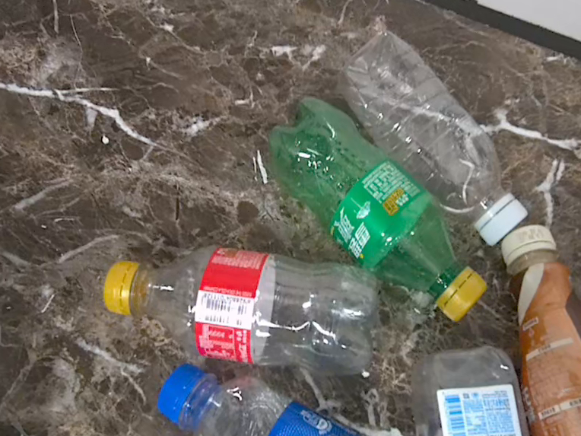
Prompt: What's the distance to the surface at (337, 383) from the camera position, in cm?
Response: 31.6 cm.

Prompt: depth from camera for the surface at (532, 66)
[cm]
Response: 39.8 cm.

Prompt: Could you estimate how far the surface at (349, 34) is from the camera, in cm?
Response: 42.3 cm.

